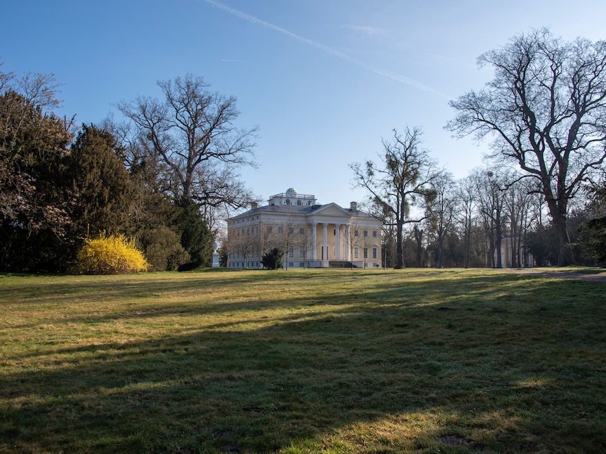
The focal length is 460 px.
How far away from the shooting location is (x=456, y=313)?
367 inches

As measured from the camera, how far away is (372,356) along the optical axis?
6268 millimetres

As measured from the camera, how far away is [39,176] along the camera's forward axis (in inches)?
857

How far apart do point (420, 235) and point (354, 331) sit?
6460 centimetres

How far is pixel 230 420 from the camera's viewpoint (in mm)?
3957

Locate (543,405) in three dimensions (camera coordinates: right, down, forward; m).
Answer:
(2.29, 1.70, 4.29)

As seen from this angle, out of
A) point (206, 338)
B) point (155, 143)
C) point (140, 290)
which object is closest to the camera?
point (206, 338)

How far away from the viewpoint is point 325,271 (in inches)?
1027

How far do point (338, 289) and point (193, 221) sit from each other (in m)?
21.1

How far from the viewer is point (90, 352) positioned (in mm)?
6450

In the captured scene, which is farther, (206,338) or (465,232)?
(465,232)

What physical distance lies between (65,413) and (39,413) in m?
0.25

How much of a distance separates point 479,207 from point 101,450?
58617 mm

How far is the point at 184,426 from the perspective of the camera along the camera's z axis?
382 centimetres

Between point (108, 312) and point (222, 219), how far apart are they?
110ft

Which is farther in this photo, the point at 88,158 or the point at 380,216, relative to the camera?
the point at 380,216

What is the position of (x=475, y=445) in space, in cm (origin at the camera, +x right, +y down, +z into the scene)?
(132, 168, 347)

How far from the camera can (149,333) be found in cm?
782

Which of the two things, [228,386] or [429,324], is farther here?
[429,324]

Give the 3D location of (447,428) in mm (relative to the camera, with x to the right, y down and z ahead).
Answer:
(1208, 1680, 3773)

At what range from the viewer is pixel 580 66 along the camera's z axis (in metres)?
27.6

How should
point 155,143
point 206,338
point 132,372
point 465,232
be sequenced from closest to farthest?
point 132,372 < point 206,338 < point 155,143 < point 465,232

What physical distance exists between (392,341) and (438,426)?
3407 mm
